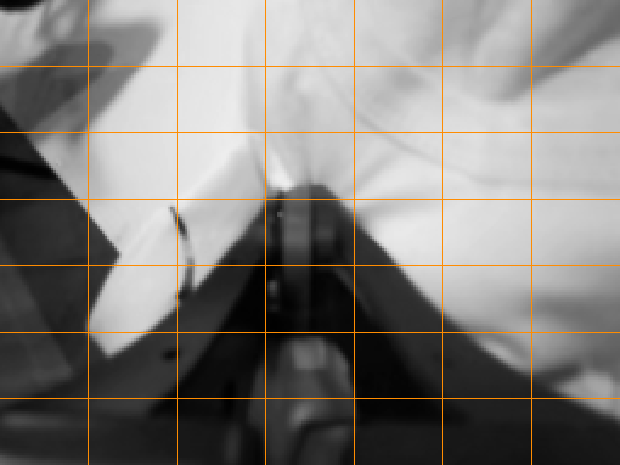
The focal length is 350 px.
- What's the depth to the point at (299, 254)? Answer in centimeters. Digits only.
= 9.0
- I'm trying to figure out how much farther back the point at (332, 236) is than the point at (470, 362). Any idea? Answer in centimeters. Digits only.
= 3.3
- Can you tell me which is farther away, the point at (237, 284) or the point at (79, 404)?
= point at (237, 284)
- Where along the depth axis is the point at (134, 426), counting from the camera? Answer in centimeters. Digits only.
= 3.8
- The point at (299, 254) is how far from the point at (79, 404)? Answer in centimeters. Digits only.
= 5.4
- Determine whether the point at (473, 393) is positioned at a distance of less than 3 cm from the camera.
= Nope.
